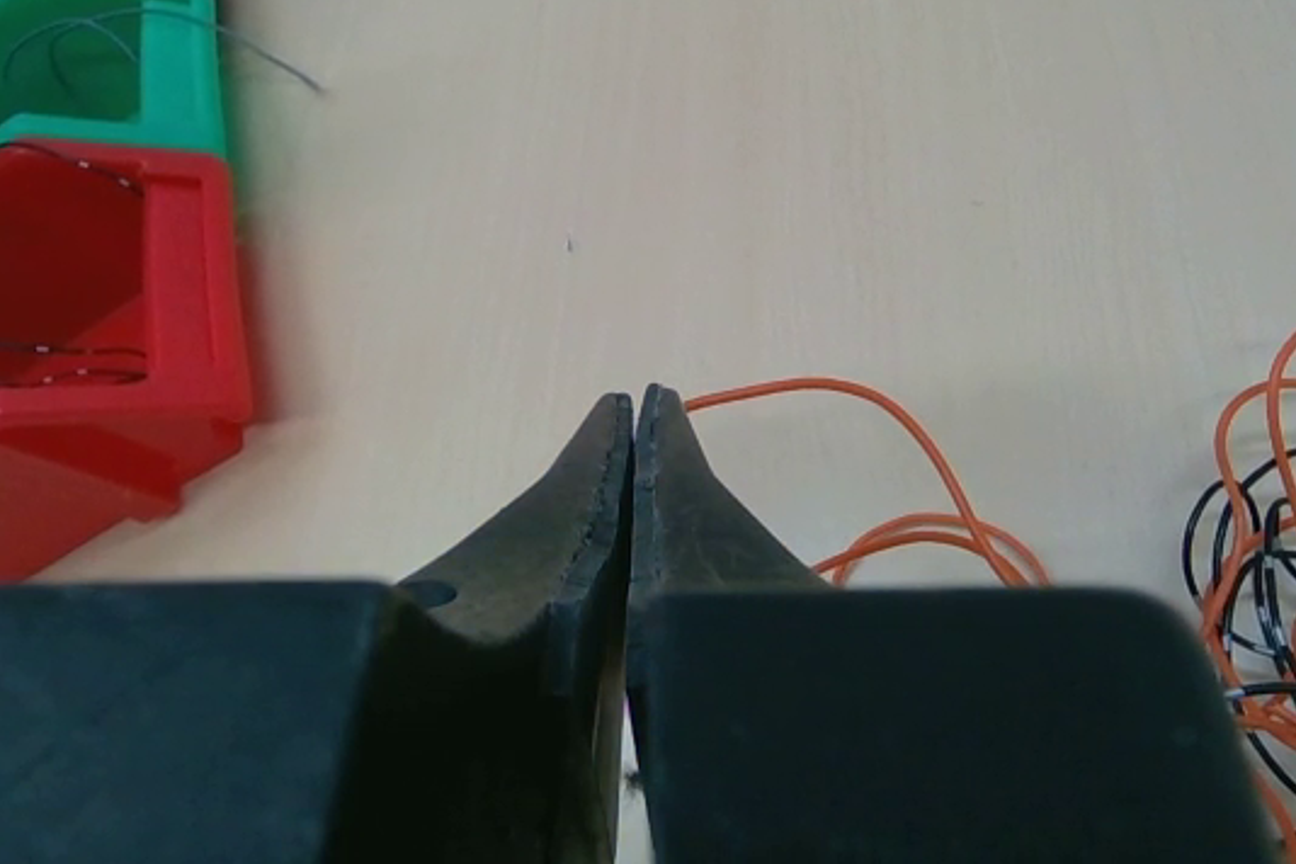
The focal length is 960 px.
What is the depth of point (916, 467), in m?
0.231
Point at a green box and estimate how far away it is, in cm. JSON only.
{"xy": [8, 66], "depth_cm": 41.9}
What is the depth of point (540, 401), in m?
0.284
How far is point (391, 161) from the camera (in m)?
0.365
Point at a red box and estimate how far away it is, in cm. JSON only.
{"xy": [74, 357], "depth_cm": 38.0}
